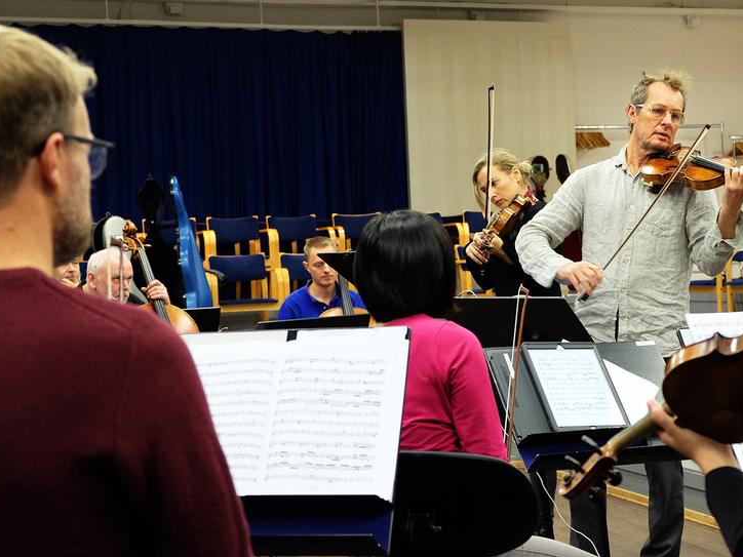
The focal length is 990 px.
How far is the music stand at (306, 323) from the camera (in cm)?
335.2
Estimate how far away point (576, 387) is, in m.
2.520
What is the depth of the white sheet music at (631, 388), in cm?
260.2
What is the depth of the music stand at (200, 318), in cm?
453.9
